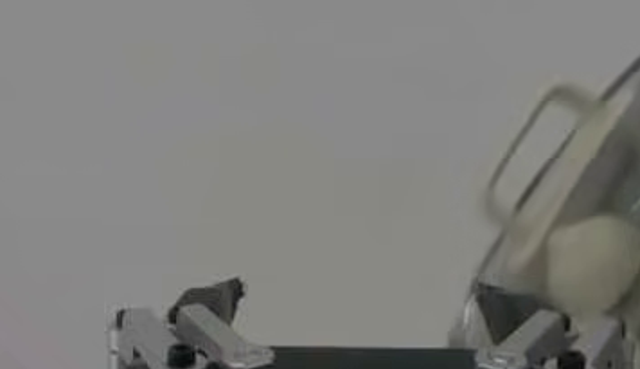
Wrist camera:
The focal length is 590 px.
- the depth at the surface at (178,231), in m? Digits only.
= 0.646
- Estimate, in the real 3D scene, the distance from the surface at (178,231) to the surface at (362,249). In m, please. Digits only.
= 0.198
- How far is the surface at (159,170) from me, looking through this camera, in m? Digits only.
= 0.648
- From the surface at (387,310), how far is the surface at (301,278), in m? Digits only.
= 0.097
- Give me the depth of the surface at (293,105). In m, please. Digits only.
= 0.640
- Please tell me the depth of the surface at (387,310) as seen from the camera. In m, please. Digits only.
= 0.631
- What's the distance to the surface at (443,296) from the camera position, in m? Digits only.
= 0.629
- How much is the distance from the surface at (443,296) to the surface at (159,170), in m? Digits only.
= 0.333
